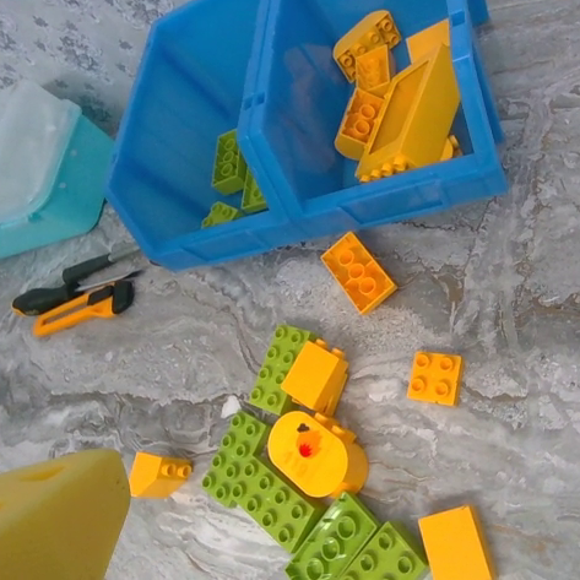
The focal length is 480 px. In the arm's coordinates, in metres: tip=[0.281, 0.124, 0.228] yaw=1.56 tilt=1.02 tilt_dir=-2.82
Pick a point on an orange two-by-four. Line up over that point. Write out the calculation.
Orange two-by-four: pixel (357, 271)
Spot straight below the gripper: (544, 511)
Offset right in the image ~ -0.099 m
Offset up in the image ~ 0.165 m
Image right, in the arm's axes = (cos(yaw), sin(yaw)) = (cos(1.56), sin(1.56)) = (0.011, 1.000)
Image up, in the arm's axes = (-sin(yaw), cos(yaw)) = (-1.000, 0.011)
Move = offset right * image right + offset up * image up = -0.099 * (0.011, 1.000) + 0.165 * (-1.000, 0.011) = (-0.166, -0.097) m
New position = tip + move = (0.281, 0.124) + (-0.166, -0.097) = (0.115, 0.027) m
Distance to move = sqrt((-0.166)**2 + (-0.097)**2) = 0.192 m
Lined up to begin with (within 0.02 m)? 0.192 >= 0.02, so no
